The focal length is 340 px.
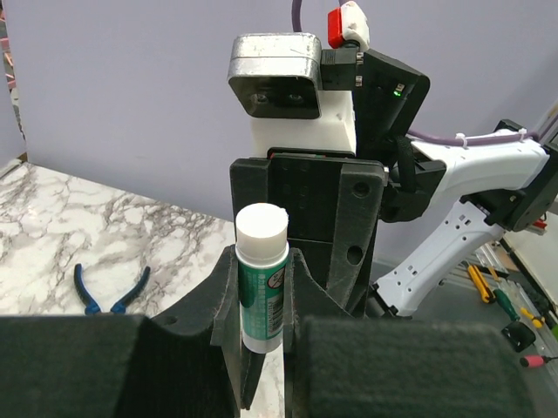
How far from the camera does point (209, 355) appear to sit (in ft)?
0.201

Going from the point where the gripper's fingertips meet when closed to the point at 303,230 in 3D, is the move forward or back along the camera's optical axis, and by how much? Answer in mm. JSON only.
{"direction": "forward", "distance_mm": 50}

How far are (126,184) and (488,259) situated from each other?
1.044 meters

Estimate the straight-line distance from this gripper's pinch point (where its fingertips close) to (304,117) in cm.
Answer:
7.6

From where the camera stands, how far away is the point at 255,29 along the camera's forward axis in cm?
60.8

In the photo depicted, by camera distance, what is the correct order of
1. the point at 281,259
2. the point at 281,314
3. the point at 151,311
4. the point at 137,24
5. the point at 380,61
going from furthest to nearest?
1. the point at 137,24
2. the point at 151,311
3. the point at 380,61
4. the point at 281,314
5. the point at 281,259

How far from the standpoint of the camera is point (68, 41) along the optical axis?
0.649 metres

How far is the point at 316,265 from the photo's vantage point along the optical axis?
20.4cm

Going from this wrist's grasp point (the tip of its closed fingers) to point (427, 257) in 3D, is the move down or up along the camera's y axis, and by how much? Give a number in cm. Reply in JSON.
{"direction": "down", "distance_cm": 4.7}

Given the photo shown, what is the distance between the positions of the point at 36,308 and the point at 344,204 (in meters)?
0.549

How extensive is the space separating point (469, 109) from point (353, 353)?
0.746 metres

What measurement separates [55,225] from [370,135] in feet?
2.125

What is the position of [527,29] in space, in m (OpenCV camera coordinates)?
(0.414, -0.310, 0.569)

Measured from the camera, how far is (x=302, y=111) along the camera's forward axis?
0.172 metres

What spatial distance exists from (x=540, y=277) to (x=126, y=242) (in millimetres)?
2860

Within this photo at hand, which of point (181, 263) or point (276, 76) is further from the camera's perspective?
point (181, 263)

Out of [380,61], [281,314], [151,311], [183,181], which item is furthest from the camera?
[183,181]

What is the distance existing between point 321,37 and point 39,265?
625 mm

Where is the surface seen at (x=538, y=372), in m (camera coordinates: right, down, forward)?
(0.547, 0.340, 0.721)

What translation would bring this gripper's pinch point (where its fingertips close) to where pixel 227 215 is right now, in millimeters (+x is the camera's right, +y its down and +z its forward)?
(-126, -13, 695)

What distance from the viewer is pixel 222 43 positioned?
2.054ft

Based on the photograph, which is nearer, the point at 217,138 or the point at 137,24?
the point at 137,24

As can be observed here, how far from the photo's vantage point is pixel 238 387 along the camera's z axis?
98mm

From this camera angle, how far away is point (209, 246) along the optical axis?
2.400 ft

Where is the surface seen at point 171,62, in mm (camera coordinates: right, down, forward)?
(-213, -291, 654)

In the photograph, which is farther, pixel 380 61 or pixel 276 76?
pixel 380 61

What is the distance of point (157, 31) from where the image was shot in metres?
0.625
